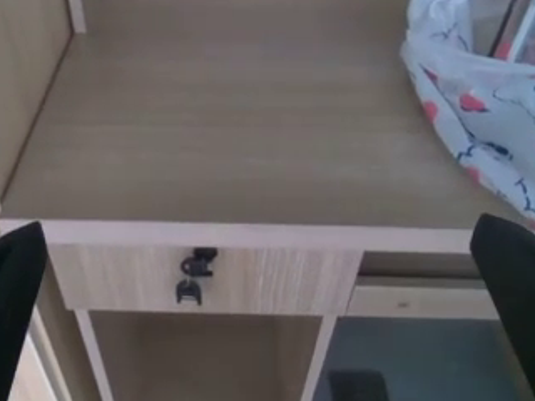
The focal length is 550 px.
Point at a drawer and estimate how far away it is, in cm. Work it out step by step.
Location: (114, 278)
Edges: (57, 277), (352, 283)
Apparent size = √((352 - 57)² + (283 - 277)²) = 295 px
Physical size ≈ 28.4 cm
Distance from the camera = focal length × physical size / apparent size = 550 × 28.4 / 295 = 52.9 cm
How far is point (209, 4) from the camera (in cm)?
71.4
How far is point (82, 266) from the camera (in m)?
0.519
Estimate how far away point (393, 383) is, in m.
1.105
